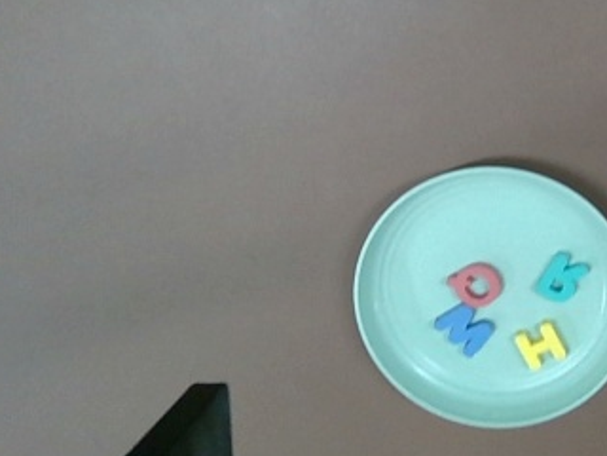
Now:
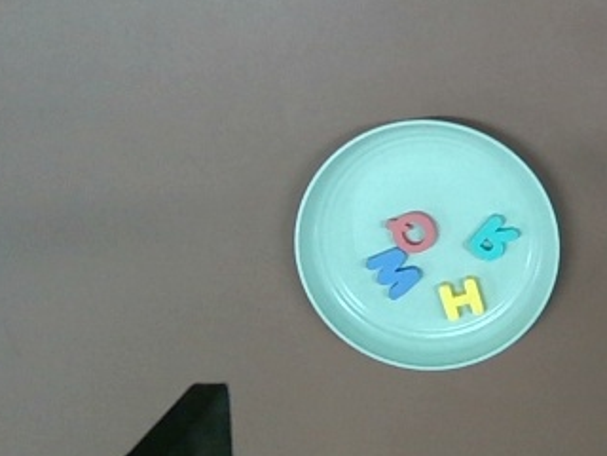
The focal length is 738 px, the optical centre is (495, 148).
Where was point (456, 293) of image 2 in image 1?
[533, 340]
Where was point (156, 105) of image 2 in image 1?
[194, 200]
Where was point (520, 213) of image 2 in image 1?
[586, 247]
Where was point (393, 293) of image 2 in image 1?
[468, 351]
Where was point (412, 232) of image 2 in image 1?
[476, 285]
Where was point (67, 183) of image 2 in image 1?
[124, 292]
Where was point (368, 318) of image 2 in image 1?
[447, 380]
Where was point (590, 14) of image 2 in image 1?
out of view
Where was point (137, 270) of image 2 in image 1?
[208, 367]
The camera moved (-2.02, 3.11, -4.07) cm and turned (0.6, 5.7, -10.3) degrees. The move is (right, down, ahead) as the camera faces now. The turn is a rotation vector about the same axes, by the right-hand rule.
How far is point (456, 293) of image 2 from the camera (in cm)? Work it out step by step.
Same point in image 1: (533, 340)
Lens distortion: small
With the camera's turn undone = (533, 340) rotated by (-0.6, -5.7, 10.3) degrees = (424, 346)
Parallax in y = 346 - 293 = 53 px
Pixels from centre = 346 - 148 = 198 px
Depth = (focal length × move down - pixels from centre × move ahead) / parallax = (738 × 3.11 - 198 × (-4.07)) / 53 = (2295.18 - (-805.86)) / 53 = 3101.04 / 53 = 58.5 cm
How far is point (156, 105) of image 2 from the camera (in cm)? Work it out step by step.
Same point in image 1: (194, 200)
Lens distortion: small
With the camera's turn undone = (194, 200) rotated by (-0.6, -5.7, 10.3) degrees = (99, 146)
Parallax in x = 99 - 156 = -57 px
Pixels from centre = 99 - 495 = -396 px
Depth = (focal length × move right - pixels from centre × move ahead) / parallax = (738 × (-2.02) - (-396) × (-4.07)) / (-57) = (-1490.76 - 1611.72) / (-57) = -3102.48 / (-57) = 54.4 cm
